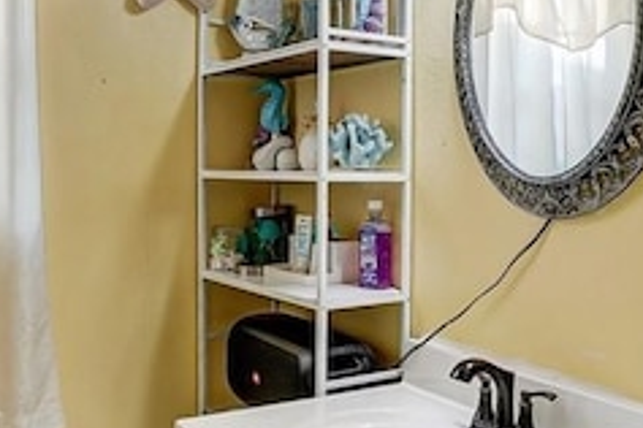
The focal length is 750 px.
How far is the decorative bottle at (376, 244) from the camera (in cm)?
176.3
